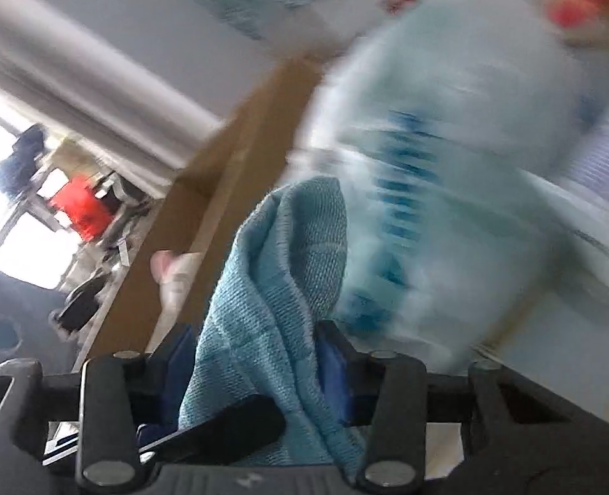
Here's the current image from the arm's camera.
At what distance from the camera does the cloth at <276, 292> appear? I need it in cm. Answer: 13.4 cm
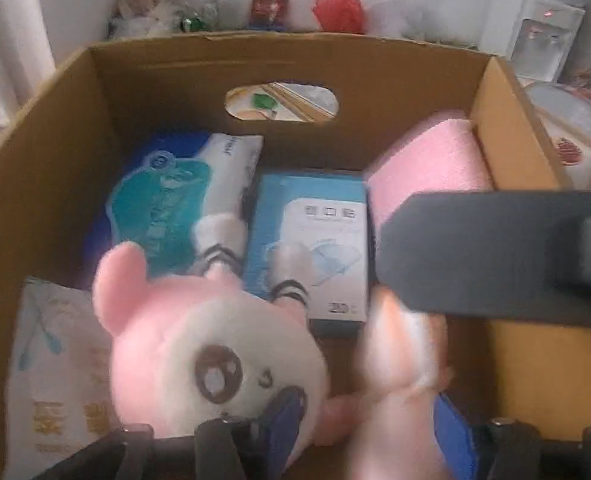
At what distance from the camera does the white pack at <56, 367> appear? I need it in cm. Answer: 18.5 cm
